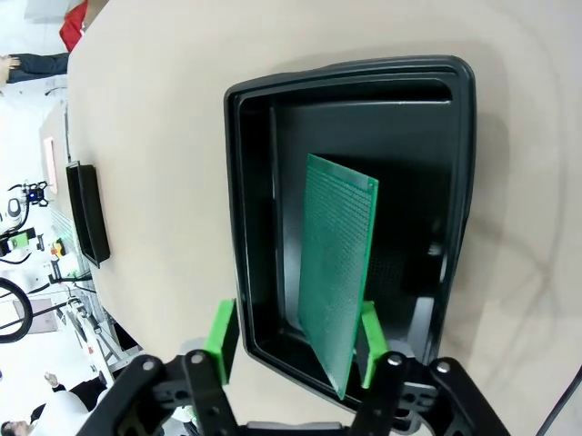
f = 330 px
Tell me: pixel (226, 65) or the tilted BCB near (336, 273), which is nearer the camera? tilted BCB near (336, 273)
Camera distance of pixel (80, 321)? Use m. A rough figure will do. 1.70
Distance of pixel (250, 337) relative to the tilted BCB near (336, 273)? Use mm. 107
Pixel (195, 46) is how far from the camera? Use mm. 240
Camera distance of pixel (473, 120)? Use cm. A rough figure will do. 10
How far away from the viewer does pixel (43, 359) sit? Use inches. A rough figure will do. 85
